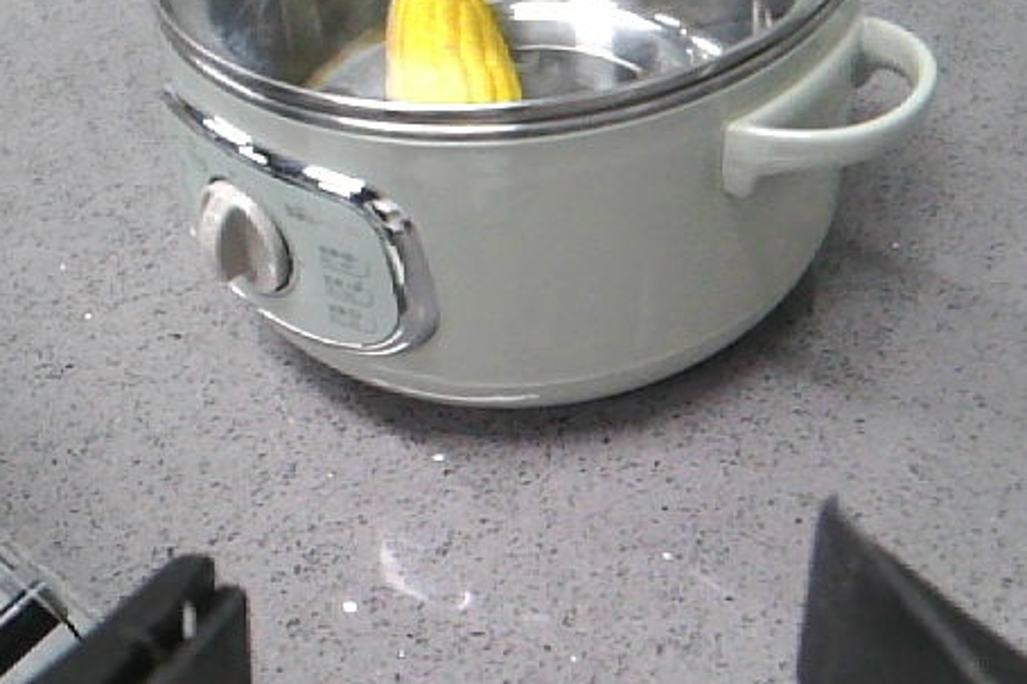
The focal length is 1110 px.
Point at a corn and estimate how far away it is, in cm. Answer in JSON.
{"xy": [445, 41], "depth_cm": 41.2}
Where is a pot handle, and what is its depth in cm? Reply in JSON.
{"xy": [761, 150], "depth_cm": 31.3}
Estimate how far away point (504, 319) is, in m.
0.344
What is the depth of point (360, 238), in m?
0.324
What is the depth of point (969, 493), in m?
0.367
